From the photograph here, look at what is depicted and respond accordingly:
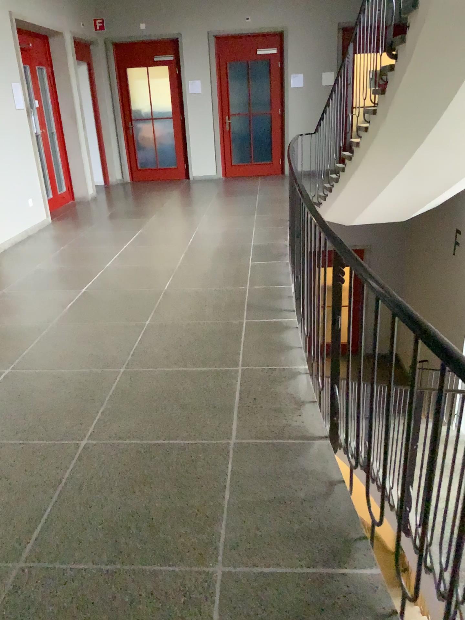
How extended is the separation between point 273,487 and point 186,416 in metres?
0.65

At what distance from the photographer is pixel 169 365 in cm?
302

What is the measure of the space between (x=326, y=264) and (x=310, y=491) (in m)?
1.00

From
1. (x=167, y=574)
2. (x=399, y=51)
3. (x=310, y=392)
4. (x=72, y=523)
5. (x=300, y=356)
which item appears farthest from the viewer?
(x=399, y=51)

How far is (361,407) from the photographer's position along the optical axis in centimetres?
192

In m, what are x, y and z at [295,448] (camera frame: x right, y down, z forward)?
(0.28, 0.64, 2.26)

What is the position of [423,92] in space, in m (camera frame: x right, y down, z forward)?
(1.38, -1.52, 3.70)

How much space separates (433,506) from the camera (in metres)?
2.07

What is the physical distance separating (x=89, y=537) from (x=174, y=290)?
2.50m

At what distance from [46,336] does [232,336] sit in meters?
1.25

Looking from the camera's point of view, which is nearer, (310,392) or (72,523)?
(72,523)

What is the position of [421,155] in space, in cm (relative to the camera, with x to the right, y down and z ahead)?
(166, -130, 450)

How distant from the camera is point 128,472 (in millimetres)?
2154

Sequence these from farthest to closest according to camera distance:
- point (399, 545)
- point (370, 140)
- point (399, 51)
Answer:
point (370, 140), point (399, 51), point (399, 545)

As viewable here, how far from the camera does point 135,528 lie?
73.7 inches

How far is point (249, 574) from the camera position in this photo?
167 centimetres

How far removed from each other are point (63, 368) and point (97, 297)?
1130 millimetres

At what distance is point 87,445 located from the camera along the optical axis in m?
2.33

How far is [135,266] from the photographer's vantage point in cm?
477

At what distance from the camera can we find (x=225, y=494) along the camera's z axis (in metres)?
2.02

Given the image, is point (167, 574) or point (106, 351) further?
point (106, 351)

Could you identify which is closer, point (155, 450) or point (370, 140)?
point (155, 450)

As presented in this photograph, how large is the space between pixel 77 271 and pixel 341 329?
11.0ft
